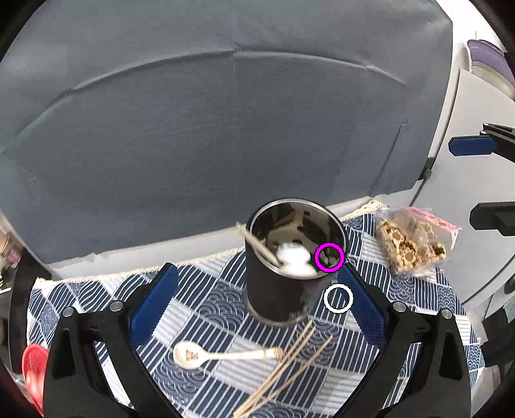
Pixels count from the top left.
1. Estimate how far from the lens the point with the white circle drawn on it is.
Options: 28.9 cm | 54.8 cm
28.9 cm
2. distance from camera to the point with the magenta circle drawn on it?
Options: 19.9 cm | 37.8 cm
19.9 cm
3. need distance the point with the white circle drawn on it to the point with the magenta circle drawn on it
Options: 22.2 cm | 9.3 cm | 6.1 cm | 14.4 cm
14.4 cm
